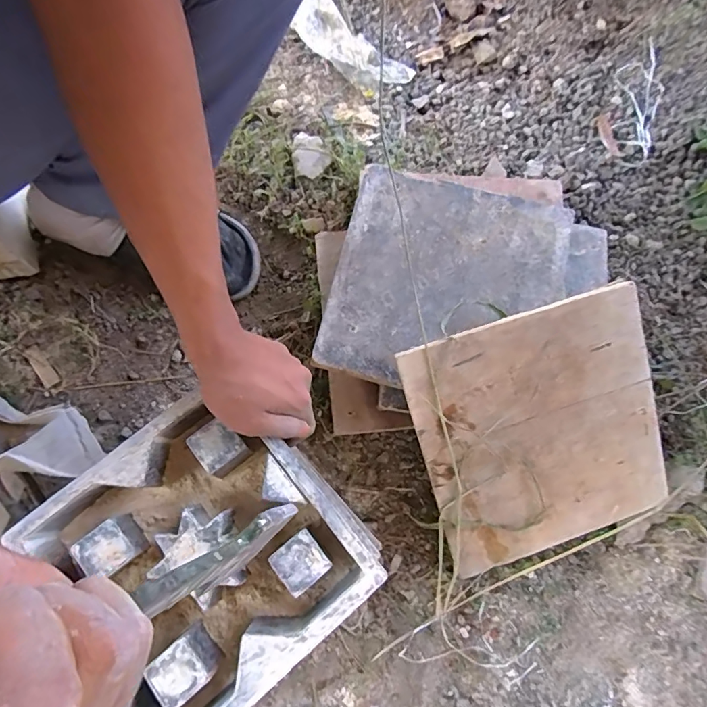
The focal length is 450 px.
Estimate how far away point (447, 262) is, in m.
0.491
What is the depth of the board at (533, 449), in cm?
45.5
